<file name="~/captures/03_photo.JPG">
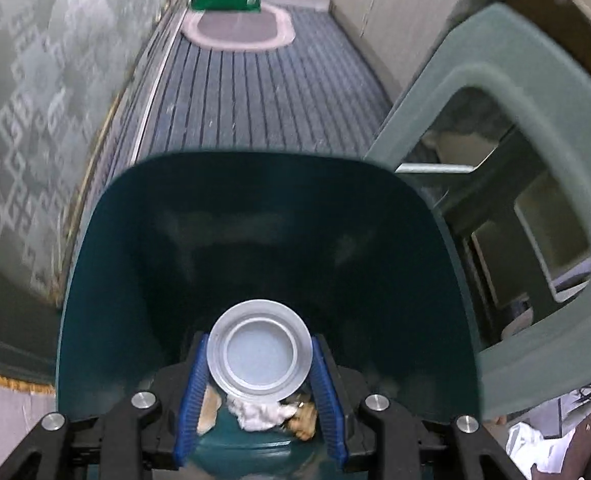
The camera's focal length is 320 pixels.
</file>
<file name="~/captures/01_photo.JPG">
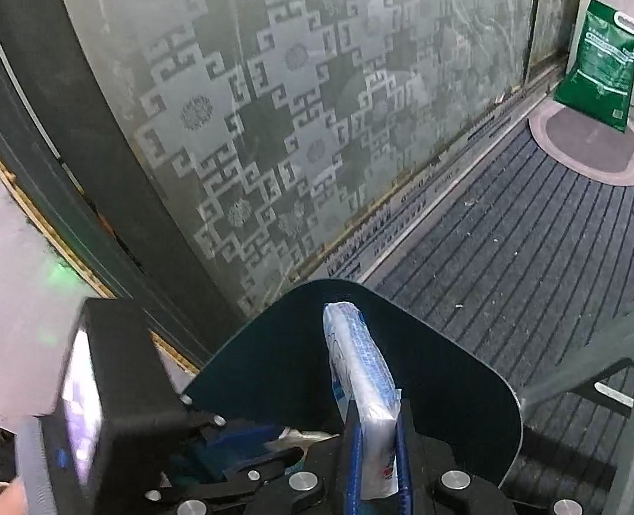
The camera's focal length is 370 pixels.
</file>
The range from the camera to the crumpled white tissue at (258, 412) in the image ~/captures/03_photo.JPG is 33 centimetres.
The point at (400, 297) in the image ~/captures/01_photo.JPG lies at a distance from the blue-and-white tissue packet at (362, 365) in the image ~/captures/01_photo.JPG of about 50 centimetres.
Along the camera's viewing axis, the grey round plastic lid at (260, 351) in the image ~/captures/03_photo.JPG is 12 centimetres out.
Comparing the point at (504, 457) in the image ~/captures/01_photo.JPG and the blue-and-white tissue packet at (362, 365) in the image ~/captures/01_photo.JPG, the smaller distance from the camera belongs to the blue-and-white tissue packet at (362, 365) in the image ~/captures/01_photo.JPG.
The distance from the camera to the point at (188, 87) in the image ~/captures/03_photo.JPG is 66 centimetres.
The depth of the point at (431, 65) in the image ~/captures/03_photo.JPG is 21 centimetres.
